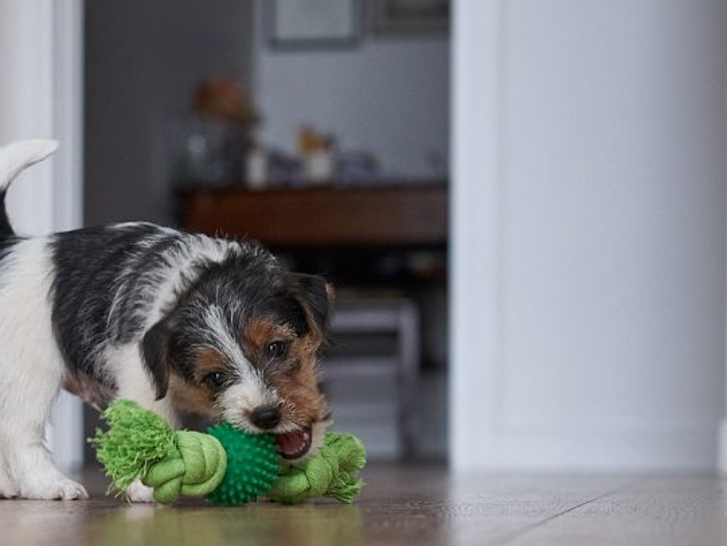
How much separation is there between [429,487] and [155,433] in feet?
2.83

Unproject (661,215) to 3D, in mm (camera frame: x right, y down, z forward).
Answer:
(831, -158, 4235)

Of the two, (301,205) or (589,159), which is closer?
(589,159)

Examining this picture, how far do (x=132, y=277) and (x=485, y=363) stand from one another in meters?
2.69

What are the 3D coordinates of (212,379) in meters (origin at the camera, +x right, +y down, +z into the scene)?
(-0.15, 0.11, 1.54)

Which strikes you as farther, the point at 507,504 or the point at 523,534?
the point at 507,504

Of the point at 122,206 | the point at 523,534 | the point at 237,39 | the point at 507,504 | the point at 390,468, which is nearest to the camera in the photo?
the point at 523,534

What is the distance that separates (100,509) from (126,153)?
4.18 metres

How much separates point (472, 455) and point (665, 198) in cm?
90

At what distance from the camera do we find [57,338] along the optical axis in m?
1.72

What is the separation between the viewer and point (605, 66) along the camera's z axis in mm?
4298

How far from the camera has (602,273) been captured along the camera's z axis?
168 inches

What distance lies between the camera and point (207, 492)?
150 centimetres

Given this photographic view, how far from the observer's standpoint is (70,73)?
4.47 m

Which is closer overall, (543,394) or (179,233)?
(179,233)

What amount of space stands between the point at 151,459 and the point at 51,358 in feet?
1.06

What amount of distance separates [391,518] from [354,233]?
15.7ft

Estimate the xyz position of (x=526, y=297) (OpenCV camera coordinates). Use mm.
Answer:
(462, 71, 4302)

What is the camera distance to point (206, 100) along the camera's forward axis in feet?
21.0

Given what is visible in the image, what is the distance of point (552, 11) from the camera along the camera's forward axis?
171 inches

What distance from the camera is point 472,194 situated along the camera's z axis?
4.28 metres

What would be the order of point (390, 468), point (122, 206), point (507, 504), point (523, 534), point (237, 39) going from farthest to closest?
point (237, 39)
point (122, 206)
point (390, 468)
point (507, 504)
point (523, 534)

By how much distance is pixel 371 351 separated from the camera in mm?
6825
